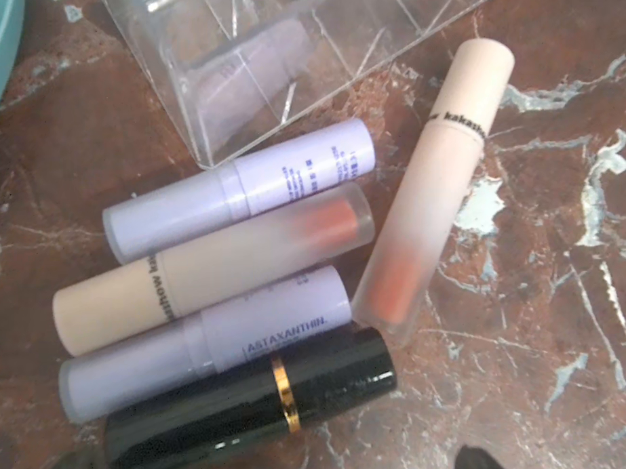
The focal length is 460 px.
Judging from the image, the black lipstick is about 8 cm long.
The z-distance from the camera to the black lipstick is 12 cm.
